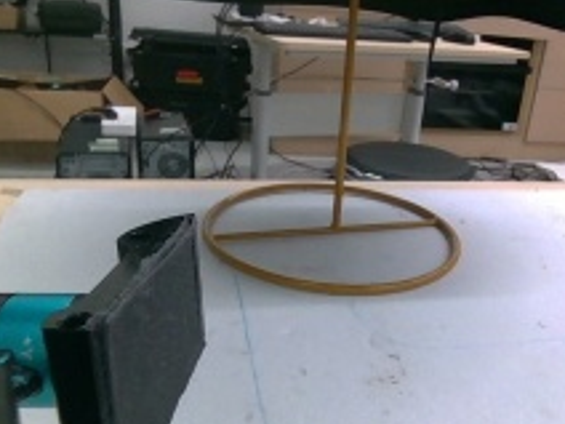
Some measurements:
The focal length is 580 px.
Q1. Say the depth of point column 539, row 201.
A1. About 46.7 cm.

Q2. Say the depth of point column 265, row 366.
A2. About 23.9 cm.

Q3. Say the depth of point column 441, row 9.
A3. About 38.1 cm.

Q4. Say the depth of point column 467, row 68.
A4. About 284.6 cm.

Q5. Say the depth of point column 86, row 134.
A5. About 159.3 cm.

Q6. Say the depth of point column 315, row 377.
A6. About 23.4 cm.

